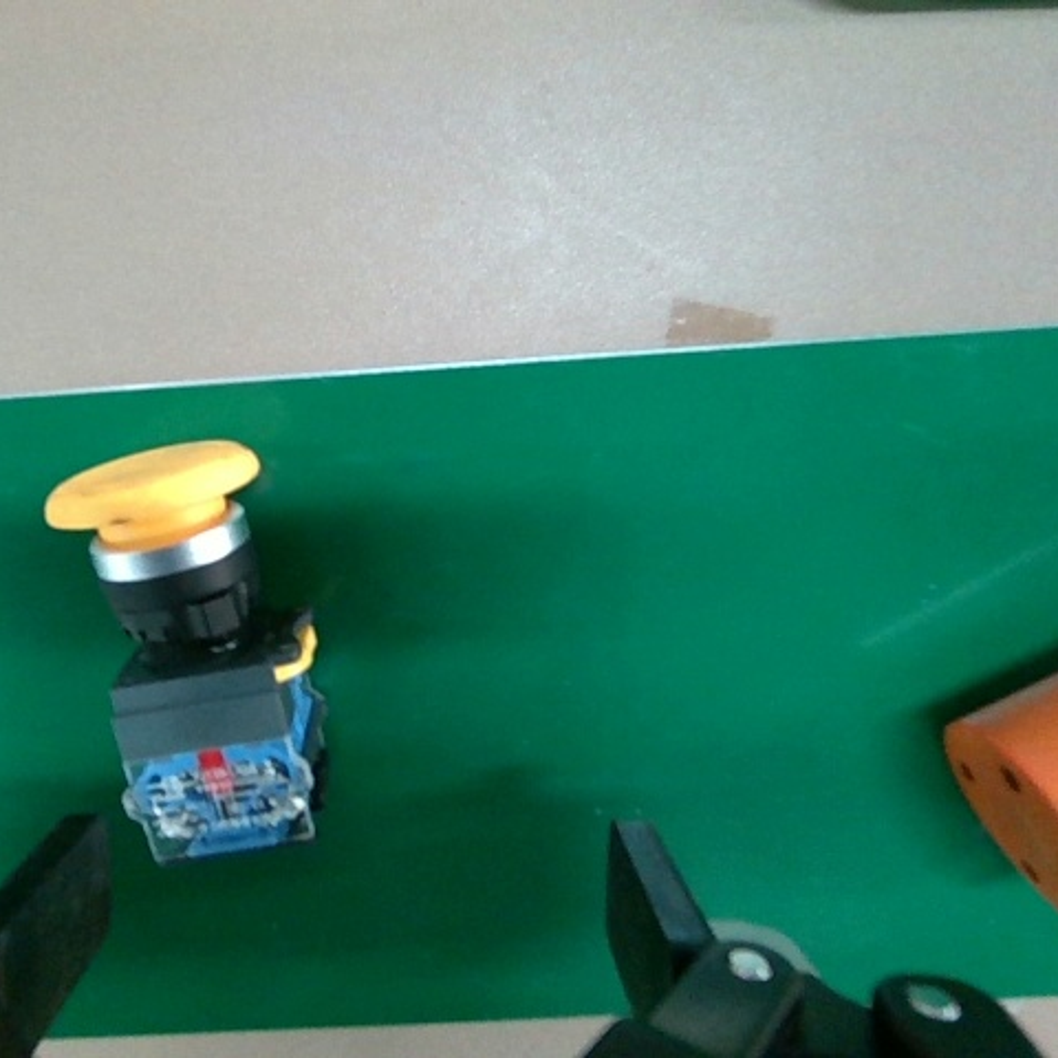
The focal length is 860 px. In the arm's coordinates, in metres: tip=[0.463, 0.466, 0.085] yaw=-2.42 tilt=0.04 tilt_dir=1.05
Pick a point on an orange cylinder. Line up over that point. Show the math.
Orange cylinder: pixel (1037, 759)
Going straight down, the gripper lands at: (375, 792)
Error right in the picture ≈ 0.124 m
Error up in the picture ≈ 0.018 m
Picture right, in the arm's axes = (cos(yaw), sin(yaw)) = (cos(-2.42), sin(-2.42)) = (-0.751, -0.661)
Picture up, in the arm's axes = (-sin(yaw), cos(yaw)) = (0.661, -0.751)
Move = error right · picture right + error up · picture up = 0.124 · (-0.751, -0.661) + 0.018 · (0.661, -0.751) = (-0.081, -0.095) m
New position = tip + move = (0.463, 0.466) + (-0.081, -0.095) = (0.382, 0.371) m
Distance to move = √((-0.081)² + (-0.095)²) = 0.125 m
Already lined up (within 0.02 m)? 0.125 ≥ 0.02, so no
